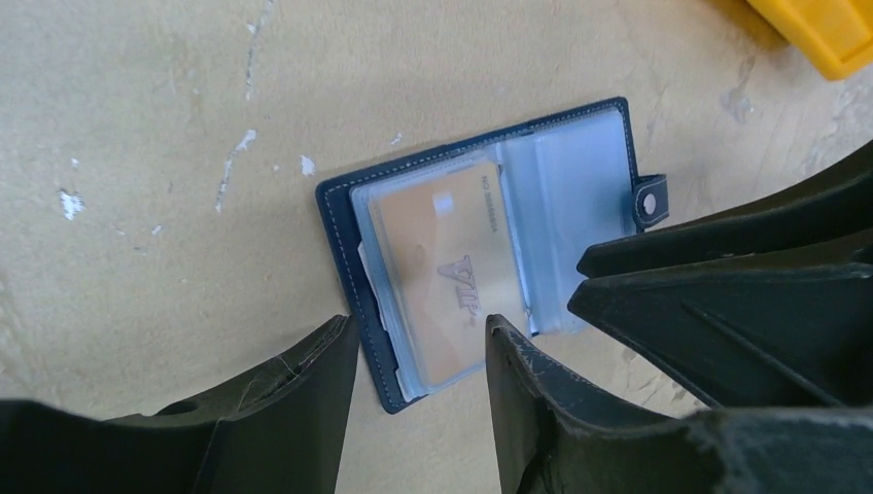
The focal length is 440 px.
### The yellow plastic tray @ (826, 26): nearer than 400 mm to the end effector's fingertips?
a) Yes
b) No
a

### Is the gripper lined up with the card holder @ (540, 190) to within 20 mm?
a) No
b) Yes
a

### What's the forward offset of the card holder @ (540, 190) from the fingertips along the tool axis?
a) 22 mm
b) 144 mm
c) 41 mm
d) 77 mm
d

